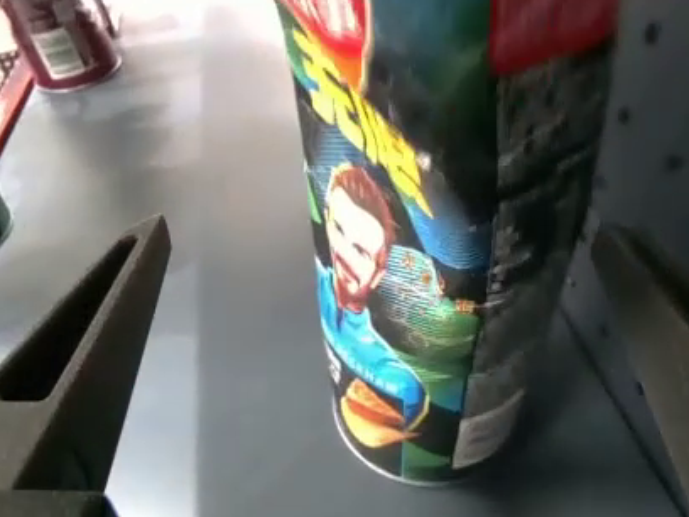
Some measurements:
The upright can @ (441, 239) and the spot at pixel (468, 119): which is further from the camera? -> The upright can @ (441, 239) is the more distant one.
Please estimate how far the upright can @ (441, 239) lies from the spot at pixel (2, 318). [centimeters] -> Looks like 25.7 cm.
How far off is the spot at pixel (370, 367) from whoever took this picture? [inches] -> Close to 6.0 in.
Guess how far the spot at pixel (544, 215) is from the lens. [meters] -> It's about 0.106 m away.
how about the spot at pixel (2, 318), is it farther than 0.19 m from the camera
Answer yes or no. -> yes
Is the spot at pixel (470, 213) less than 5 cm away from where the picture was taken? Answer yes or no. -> no
